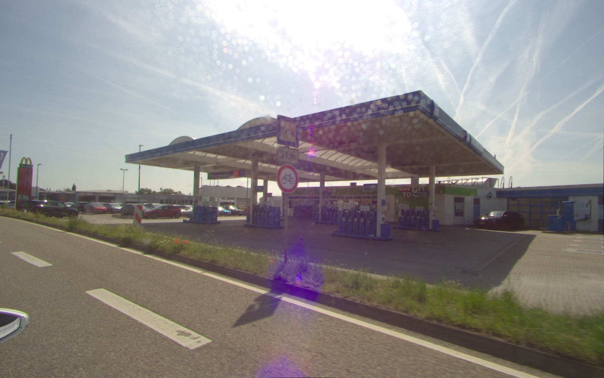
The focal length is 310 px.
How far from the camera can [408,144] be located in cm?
1660

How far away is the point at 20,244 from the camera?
9.84m

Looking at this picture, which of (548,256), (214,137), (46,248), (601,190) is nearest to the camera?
(46,248)

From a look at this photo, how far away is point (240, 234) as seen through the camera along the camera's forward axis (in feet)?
55.5

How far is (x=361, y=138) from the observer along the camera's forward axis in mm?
15900

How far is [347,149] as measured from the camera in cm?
1851

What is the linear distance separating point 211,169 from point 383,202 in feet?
67.6

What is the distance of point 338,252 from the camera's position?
458 inches

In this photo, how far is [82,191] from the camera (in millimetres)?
74810

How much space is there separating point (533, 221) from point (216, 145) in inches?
1176

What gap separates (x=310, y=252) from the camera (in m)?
11.4

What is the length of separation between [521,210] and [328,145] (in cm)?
2427

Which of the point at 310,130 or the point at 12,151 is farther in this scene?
the point at 12,151

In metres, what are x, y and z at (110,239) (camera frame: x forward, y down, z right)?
(11.00, 1.53, -6.85)

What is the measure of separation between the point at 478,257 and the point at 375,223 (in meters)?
6.06

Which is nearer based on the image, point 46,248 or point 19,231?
point 46,248

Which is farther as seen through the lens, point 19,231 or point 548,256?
point 19,231

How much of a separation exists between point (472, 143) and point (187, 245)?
15.4 meters

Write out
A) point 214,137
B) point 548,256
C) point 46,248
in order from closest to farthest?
point 46,248 < point 548,256 < point 214,137

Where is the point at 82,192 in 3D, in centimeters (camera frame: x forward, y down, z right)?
(7487, -57, -5331)

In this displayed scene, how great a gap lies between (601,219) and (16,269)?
3535 centimetres

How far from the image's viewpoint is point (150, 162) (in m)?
27.8

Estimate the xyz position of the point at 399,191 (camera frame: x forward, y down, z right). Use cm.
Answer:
(3221, -35, 1008)
